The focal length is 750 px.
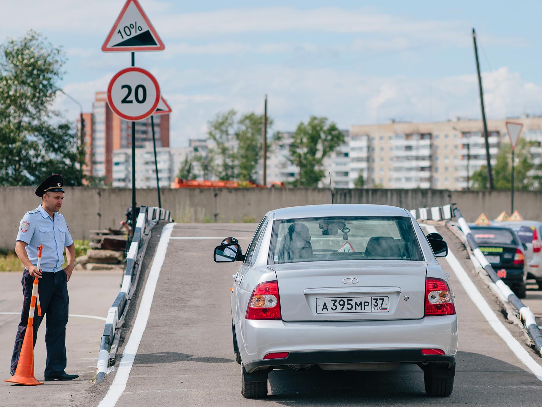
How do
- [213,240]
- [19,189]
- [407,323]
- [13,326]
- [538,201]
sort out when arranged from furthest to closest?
[538,201] → [19,189] → [213,240] → [13,326] → [407,323]

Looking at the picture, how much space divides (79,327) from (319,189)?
73.4 feet

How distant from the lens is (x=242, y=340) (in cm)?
589

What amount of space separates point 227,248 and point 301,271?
1723 mm

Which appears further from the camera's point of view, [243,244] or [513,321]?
[243,244]

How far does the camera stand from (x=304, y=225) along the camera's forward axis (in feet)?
20.5

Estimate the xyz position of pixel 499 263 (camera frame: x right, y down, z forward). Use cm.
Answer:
(472, 124, 1548)

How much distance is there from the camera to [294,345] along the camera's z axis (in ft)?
18.1

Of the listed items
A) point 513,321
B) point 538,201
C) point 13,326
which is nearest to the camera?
point 513,321

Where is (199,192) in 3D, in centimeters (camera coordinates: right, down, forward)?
(-304, -47, 3197)

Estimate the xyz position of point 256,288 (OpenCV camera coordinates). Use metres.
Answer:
(-0.11, 0.65, 5.74)

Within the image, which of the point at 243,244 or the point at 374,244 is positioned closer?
the point at 374,244

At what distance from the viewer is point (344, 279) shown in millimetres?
5606

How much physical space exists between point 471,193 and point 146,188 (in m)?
14.7

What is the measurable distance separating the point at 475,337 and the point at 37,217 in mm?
5115

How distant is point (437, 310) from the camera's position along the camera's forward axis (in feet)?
18.7

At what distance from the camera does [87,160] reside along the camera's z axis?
122ft

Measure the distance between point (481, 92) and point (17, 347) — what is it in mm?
37355

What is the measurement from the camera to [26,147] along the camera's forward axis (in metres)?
34.1

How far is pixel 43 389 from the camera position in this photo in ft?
22.3

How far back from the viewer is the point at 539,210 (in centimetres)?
3476

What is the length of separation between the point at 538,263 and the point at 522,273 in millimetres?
2633

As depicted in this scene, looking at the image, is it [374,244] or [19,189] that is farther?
[19,189]
